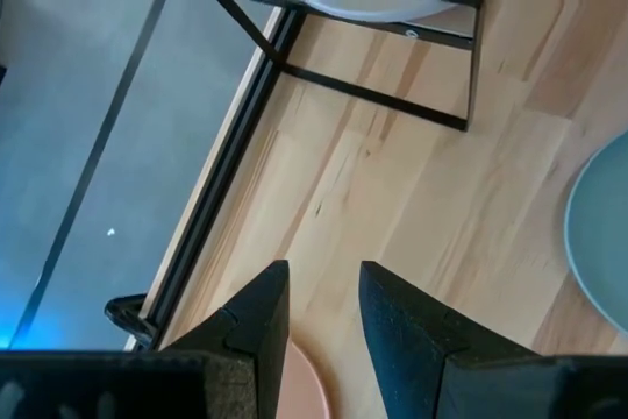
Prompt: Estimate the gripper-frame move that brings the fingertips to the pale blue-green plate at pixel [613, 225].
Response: right 23.2 cm, down 5.0 cm, forward 16.7 cm

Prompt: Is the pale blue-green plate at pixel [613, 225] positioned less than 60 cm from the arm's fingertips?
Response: yes

